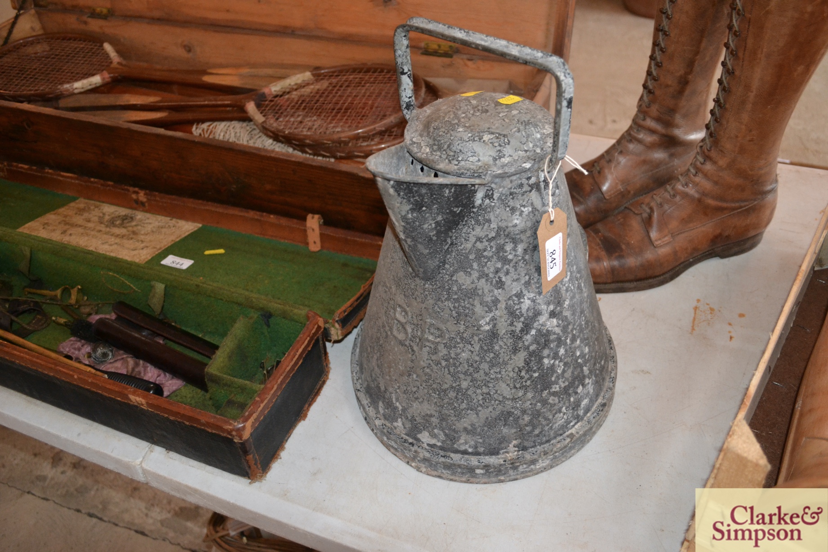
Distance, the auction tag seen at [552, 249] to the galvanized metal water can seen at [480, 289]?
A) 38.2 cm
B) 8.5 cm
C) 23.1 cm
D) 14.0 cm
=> B
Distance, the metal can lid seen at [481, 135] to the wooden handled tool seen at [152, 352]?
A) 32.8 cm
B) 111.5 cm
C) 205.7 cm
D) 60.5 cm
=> D
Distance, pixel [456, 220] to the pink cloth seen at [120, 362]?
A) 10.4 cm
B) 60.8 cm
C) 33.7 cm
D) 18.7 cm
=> B
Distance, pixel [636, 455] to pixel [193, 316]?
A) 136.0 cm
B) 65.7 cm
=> B
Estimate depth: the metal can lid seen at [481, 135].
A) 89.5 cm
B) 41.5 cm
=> A
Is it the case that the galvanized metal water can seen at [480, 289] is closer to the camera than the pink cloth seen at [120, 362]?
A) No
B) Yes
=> B
